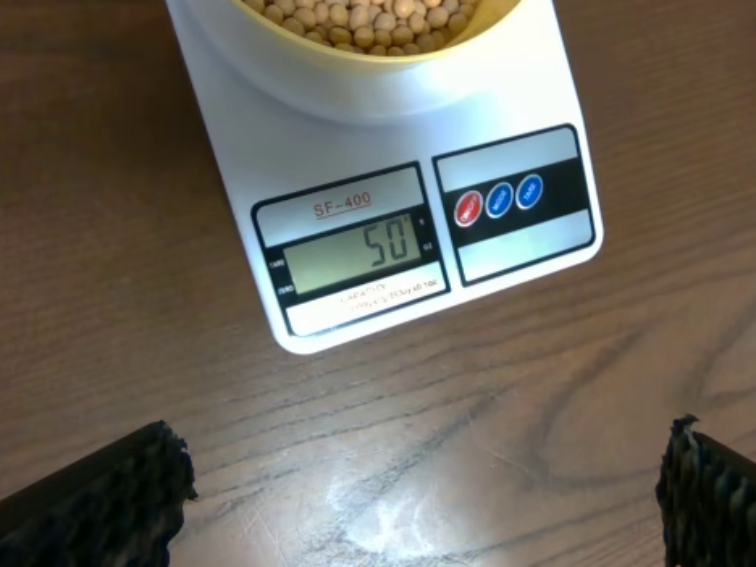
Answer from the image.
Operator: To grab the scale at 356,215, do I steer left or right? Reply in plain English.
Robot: Relative to the end effector, the scale at 356,215 falls on the left.
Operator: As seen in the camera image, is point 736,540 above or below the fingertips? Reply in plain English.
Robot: Point 736,540 appears below the fingertips in the camera image.
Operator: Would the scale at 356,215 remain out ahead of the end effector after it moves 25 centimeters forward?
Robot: Nope
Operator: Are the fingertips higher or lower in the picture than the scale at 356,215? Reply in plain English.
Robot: The fingertips are lower in the picture.
